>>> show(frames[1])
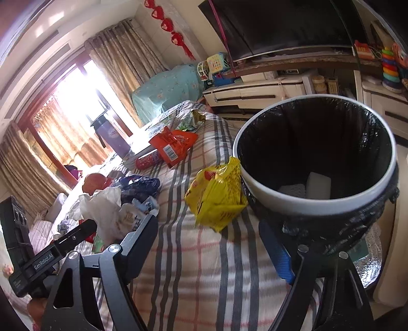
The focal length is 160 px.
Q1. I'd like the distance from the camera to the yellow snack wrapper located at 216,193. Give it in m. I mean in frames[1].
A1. 0.117

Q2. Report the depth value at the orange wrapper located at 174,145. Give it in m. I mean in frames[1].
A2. 0.270

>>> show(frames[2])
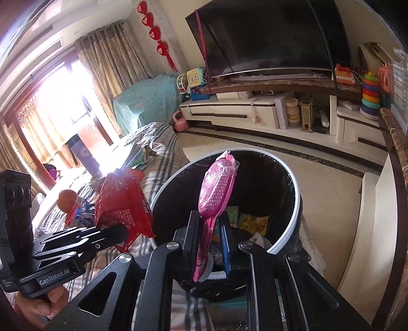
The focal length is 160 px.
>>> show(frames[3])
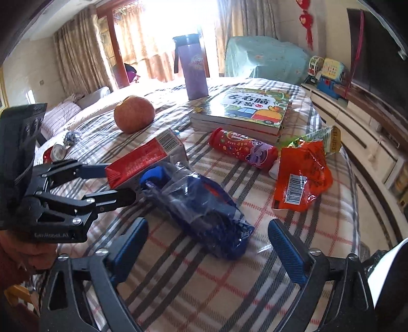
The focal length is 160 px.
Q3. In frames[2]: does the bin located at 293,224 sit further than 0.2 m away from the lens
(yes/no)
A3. no

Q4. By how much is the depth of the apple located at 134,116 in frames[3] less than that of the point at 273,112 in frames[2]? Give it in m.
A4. 0.616

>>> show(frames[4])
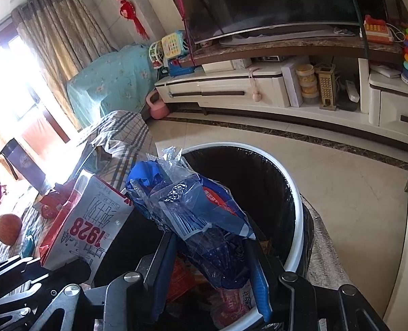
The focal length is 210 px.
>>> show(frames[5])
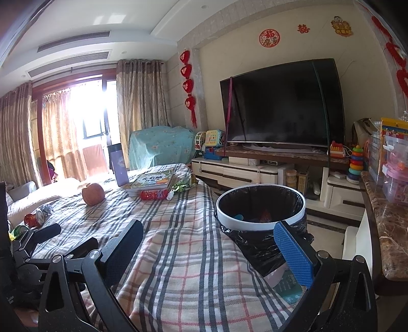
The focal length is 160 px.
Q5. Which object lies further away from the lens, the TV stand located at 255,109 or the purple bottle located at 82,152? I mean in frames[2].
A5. TV stand

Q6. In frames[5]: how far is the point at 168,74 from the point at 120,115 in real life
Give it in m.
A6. 1.249

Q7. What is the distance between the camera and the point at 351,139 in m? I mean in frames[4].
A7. 0.783

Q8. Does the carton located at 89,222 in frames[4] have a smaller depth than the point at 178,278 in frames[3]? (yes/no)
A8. no

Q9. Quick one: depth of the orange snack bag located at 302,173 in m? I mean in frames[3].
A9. 0.115

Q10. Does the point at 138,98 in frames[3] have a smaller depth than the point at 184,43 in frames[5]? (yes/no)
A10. yes

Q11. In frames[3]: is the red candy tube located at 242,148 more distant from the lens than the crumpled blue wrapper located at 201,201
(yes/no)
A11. yes

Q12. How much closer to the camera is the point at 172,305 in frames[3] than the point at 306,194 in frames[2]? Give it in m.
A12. 0.576

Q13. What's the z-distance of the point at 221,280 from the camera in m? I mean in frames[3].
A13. 0.102

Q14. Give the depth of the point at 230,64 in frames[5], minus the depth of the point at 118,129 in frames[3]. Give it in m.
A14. 1.179

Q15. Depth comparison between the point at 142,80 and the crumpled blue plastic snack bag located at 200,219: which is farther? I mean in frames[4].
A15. point at 142,80

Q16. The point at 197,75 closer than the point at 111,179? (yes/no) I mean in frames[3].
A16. no

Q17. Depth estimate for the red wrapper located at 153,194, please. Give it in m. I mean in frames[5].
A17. 0.460

